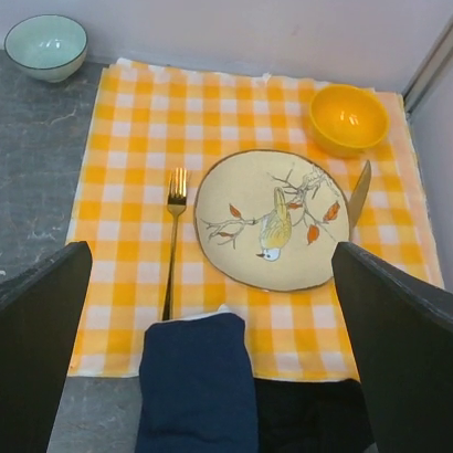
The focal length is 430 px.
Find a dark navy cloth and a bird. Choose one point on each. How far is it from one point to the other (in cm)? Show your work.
Dark navy cloth: at (198, 389), depth ≈ 41.1 cm
Bird: at (276, 223), depth ≈ 54.0 cm
Gap across the image ≈ 17.5 cm
Depth gap = 54.0 − 41.1 = 12.9 cm
Straight-line distance = √(gap across the image² + depth gap²) = √(17.5² + 12.9²) = 21.7 cm
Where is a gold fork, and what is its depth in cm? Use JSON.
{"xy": [178, 177], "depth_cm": 56.7}
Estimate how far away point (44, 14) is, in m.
0.63
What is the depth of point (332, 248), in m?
0.53
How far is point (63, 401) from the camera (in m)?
0.43
